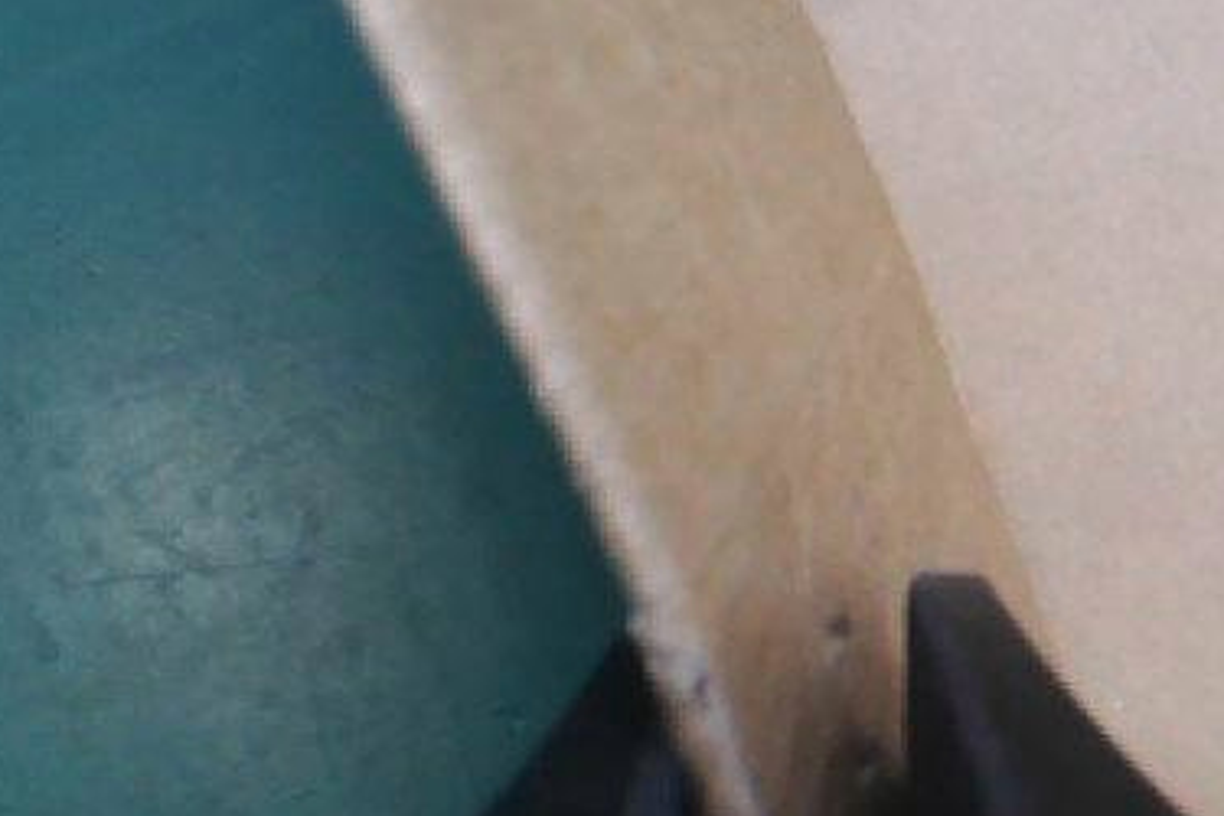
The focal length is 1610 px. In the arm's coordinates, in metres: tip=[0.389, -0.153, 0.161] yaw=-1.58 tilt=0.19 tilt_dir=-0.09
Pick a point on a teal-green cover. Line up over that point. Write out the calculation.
Teal-green cover: pixel (66, 396)
Going straight down, the gripper lands at: (820, 702)
Error right in the picture ≈ -0.087 m
Error up in the picture ≈ 0.007 m
Picture right, in the arm's axes = (cos(yaw), sin(yaw)) = (cos(-1.58), sin(-1.58)) = (-0.009, -1.000)
Picture up, in the arm's axes = (-sin(yaw), cos(yaw)) = (1.000, -0.009)
Move = error right × picture right + error up × picture up = -0.087 × (-0.009, -1.000) + 0.007 × (1.000, -0.009) = (0.008, 0.087) m
New position = tip + move = (0.389, -0.153) + (0.008, 0.087) = (0.397, -0.066) m
Length of the move = √(0.008² + 0.087²) = 0.087 m
Lined up before moving (within 0.02 m)? 0.087 ≥ 0.02, so no
